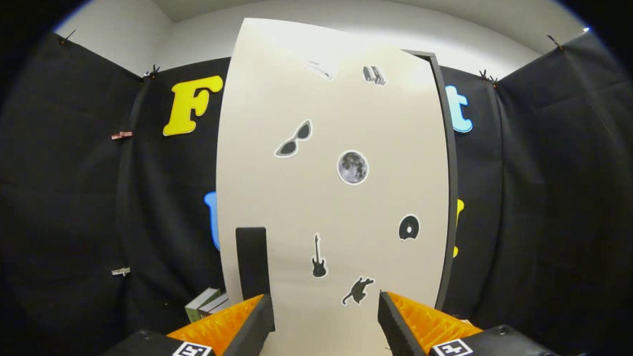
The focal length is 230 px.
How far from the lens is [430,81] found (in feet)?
1.114

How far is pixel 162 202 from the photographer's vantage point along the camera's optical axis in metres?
0.743

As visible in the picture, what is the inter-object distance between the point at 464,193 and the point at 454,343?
917mm

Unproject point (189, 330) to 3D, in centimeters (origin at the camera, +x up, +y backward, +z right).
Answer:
(-8.9, -8.2, -6.9)

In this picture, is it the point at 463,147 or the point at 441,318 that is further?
the point at 463,147

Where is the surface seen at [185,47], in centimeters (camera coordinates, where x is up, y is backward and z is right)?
(79.3, -87.6, -67.9)

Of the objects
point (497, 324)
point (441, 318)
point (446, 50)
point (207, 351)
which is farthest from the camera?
point (446, 50)

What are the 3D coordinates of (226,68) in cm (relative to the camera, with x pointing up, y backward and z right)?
(51.0, -78.8, -35.9)

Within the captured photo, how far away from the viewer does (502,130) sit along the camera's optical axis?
81.1cm

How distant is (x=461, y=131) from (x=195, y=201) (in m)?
1.085

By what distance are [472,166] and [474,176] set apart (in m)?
0.048

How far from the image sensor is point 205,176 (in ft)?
2.469

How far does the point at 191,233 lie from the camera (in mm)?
739

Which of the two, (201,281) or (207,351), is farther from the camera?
(201,281)

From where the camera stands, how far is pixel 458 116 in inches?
32.68

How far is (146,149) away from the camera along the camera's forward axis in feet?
2.522

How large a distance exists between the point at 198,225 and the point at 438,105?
81.7 centimetres

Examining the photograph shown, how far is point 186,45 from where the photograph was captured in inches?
34.60

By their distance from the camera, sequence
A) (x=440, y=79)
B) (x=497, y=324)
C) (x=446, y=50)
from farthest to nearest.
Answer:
(x=446, y=50)
(x=497, y=324)
(x=440, y=79)

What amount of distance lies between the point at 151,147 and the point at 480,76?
1551mm

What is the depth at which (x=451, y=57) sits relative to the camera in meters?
0.877

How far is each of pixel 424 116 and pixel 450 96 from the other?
73.2cm

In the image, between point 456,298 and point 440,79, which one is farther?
point 456,298
